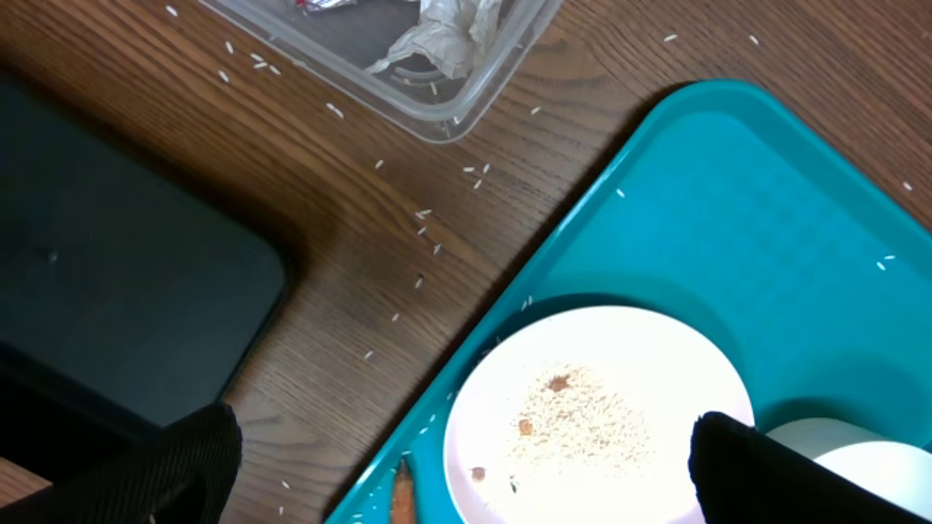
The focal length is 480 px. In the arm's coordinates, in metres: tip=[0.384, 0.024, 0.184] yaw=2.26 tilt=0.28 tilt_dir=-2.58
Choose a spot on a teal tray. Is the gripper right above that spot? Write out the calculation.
Teal tray: pixel (746, 239)
Where the gripper would land: (454, 262)
Gap right in the image ≈ 0.172 m
Gap up in the image ≈ 0.015 m
Image right, in the arm's axes = (cos(yaw), sin(yaw)) = (cos(2.26), sin(2.26)) = (-0.636, 0.772)
Image up, in the arm's axes = (-sin(yaw), cos(yaw)) = (-0.772, -0.636)
Move = gap right × image right + gap up × image up = 0.172 × (-0.636, 0.772) + 0.015 × (-0.772, -0.636) = (-0.121, 0.123) m
New position = tip + move = (0.384, 0.024) + (-0.121, 0.123) = (0.263, 0.147) m
Length of the move = √((-0.121)² + 0.123²) = 0.173 m
Lined up (within 0.02 m)? 0.173 ≥ 0.02, so no
